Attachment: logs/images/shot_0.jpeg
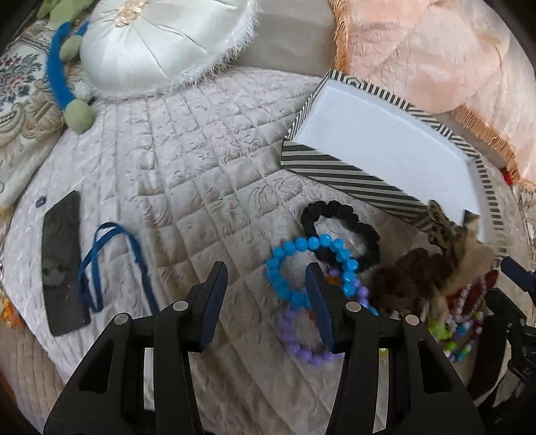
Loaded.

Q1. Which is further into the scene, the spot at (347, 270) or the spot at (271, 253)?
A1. spot at (271, 253)

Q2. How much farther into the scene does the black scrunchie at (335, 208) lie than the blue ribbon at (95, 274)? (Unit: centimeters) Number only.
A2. 6.0

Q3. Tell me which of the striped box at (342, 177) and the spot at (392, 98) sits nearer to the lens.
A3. striped box at (342, 177)

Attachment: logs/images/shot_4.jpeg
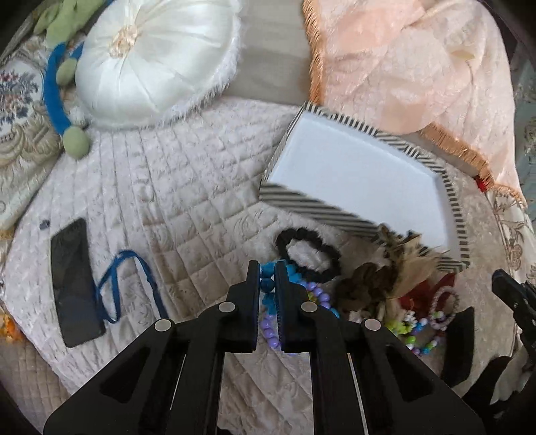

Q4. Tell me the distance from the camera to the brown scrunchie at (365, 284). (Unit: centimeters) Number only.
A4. 16.4

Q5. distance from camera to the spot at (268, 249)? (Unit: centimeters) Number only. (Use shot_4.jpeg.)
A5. 21.9

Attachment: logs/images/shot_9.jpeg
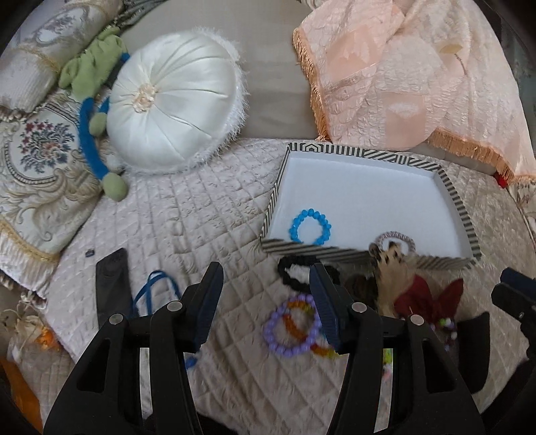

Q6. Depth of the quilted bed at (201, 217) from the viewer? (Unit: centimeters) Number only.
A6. 32.7

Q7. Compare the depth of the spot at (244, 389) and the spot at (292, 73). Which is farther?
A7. spot at (292, 73)

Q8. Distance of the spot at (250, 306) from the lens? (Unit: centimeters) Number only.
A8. 22.3

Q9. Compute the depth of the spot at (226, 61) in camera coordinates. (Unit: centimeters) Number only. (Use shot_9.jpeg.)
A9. 34.2

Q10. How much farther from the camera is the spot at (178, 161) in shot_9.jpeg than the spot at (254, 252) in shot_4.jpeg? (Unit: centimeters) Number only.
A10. 18.3

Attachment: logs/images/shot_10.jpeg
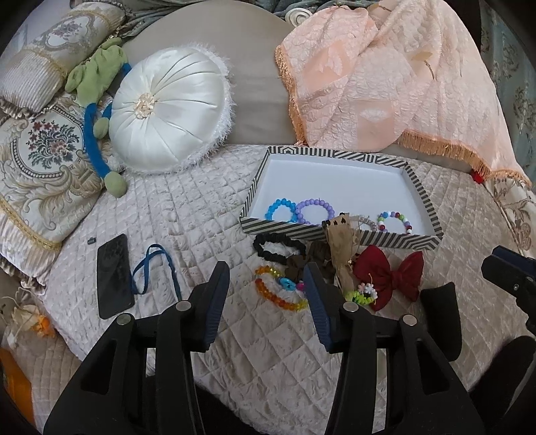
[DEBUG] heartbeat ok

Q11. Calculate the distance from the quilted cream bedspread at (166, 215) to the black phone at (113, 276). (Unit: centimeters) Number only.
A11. 15.7

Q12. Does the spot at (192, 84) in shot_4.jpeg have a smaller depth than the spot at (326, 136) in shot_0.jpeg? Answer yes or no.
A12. No

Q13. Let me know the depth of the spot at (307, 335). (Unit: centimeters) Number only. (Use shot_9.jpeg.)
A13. 18.0

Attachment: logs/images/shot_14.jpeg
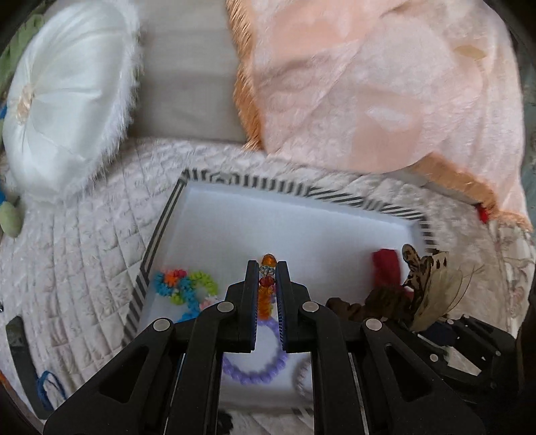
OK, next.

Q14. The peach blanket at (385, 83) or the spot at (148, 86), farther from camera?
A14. spot at (148, 86)

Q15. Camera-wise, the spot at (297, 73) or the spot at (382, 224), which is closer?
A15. spot at (297, 73)

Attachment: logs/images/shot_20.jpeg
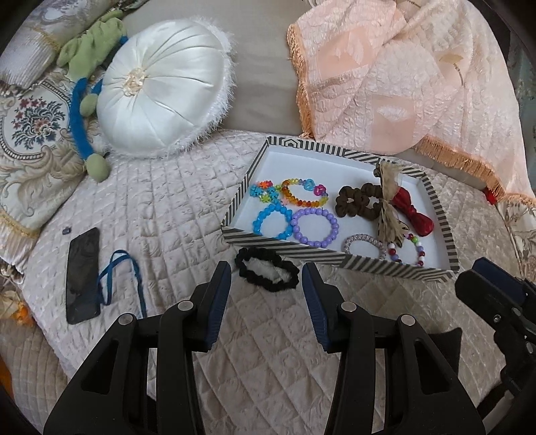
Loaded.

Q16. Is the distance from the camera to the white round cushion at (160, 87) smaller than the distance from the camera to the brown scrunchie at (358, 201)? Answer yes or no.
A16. No

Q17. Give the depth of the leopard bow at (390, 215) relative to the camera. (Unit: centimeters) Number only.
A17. 24.8

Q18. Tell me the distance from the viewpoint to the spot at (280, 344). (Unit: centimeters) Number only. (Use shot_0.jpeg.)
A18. 12.5

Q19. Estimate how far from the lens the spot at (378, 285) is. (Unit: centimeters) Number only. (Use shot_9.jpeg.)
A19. 14.8

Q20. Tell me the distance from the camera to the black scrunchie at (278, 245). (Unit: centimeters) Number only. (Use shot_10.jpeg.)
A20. 30.4

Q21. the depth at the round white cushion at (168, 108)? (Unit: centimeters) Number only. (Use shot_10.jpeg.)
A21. 40.2

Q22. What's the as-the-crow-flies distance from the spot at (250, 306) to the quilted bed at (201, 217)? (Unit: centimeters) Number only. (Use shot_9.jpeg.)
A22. 17.0

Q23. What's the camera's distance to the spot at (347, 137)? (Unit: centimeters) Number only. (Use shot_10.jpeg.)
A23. 47.9

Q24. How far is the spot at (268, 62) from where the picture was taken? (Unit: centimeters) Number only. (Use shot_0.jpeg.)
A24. 36.3

